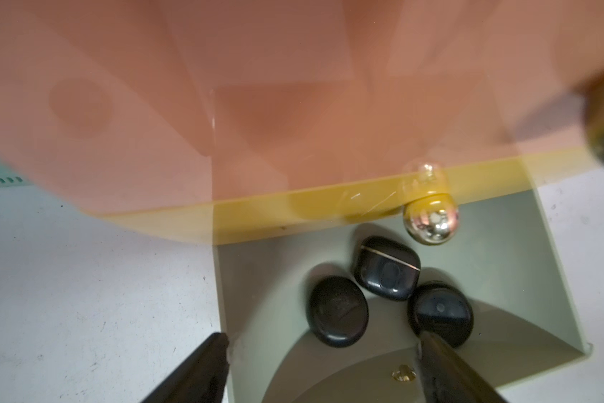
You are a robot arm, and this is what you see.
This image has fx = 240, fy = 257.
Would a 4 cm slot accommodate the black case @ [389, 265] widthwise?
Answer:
no
